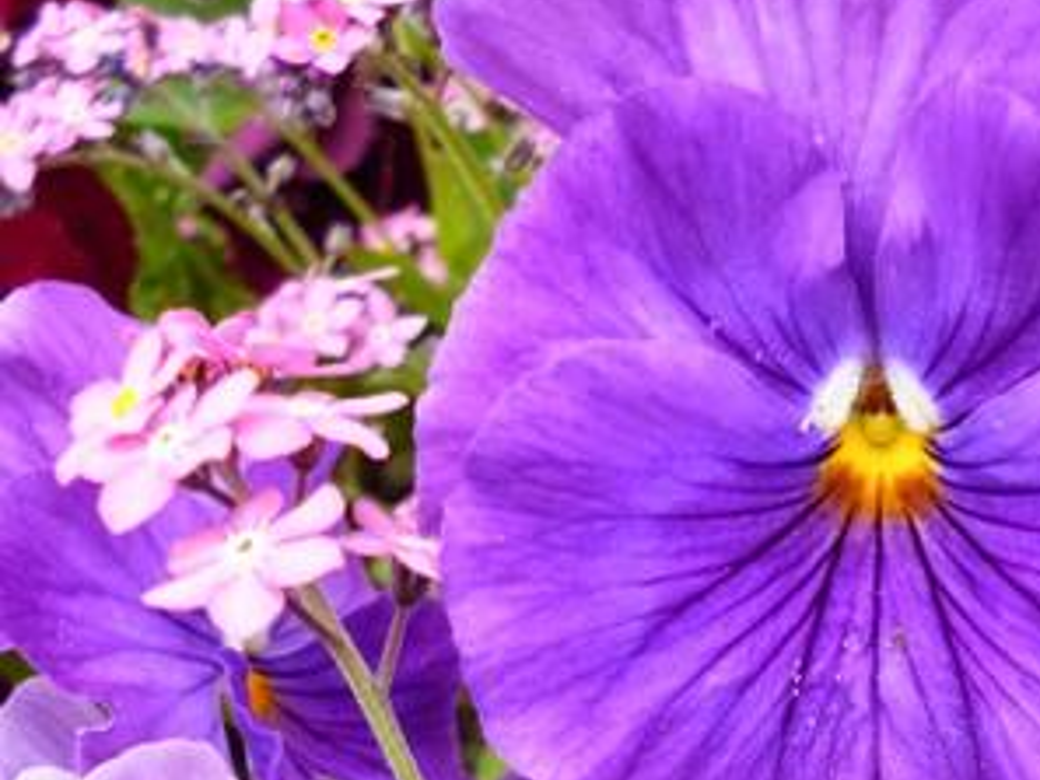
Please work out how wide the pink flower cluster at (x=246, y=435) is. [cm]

2.1 centimetres

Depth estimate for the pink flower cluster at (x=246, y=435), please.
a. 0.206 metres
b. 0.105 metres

a. 0.206 metres

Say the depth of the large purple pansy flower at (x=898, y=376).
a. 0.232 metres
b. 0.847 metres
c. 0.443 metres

a. 0.232 metres

